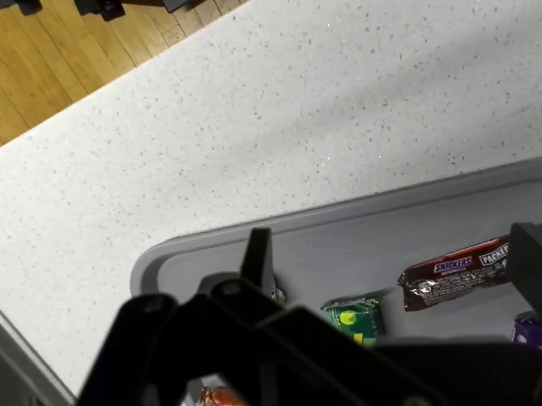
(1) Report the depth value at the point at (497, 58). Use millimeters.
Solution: 300 millimeters
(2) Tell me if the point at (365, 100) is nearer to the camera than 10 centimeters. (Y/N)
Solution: N
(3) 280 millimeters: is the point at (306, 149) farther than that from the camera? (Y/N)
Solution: Y
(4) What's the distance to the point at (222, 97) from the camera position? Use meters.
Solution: 0.353 meters
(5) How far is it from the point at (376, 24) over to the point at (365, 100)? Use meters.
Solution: 0.055 meters
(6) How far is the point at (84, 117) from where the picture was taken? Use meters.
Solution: 0.384 meters
